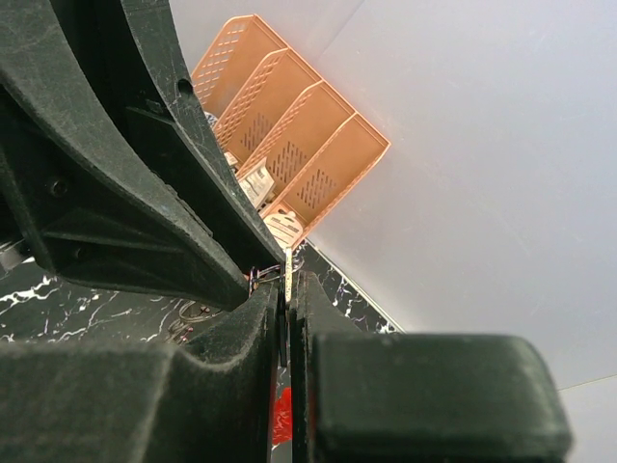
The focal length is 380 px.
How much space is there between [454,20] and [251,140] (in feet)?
1.363

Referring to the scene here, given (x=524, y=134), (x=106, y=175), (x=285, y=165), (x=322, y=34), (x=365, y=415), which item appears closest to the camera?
(x=365, y=415)

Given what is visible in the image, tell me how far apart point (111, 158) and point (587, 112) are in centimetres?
64.7

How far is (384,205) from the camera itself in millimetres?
744

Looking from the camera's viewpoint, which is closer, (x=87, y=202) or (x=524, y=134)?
(x=87, y=202)

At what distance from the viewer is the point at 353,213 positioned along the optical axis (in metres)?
0.781

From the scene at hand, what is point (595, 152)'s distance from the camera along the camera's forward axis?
55.5 centimetres

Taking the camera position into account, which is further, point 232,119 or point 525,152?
point 232,119

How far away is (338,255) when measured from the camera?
33.05 inches

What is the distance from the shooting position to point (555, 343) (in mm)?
708

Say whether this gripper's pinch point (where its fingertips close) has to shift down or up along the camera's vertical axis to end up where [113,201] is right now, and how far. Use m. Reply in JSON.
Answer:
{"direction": "up", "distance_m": 0.028}

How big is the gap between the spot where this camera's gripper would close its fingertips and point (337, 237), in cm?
67.8

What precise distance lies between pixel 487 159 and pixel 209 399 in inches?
26.47

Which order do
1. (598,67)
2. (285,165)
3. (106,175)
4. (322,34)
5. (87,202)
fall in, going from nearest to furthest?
1. (106,175)
2. (87,202)
3. (598,67)
4. (322,34)
5. (285,165)

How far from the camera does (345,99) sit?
0.685 metres

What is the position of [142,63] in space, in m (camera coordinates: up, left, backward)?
(0.056, 0.055, -0.123)

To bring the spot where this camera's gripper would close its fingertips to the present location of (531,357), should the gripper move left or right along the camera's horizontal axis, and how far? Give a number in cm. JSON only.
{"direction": "right", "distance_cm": 2.8}

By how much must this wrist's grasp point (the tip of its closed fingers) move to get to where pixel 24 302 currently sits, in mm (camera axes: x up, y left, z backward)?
(-66, 341, -310)

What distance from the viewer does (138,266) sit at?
147 mm

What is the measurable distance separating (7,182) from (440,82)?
622 millimetres

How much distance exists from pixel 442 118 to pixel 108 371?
67.6 cm

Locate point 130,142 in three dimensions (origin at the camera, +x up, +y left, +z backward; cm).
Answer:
(3.4, 6.6, -13.9)

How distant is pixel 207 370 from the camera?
0.043m

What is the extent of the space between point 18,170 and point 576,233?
722mm

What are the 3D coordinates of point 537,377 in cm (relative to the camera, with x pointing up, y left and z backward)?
(-1.2, -2.0, -3.2)

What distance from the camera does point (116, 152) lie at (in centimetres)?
11.3

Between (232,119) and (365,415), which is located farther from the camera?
(232,119)
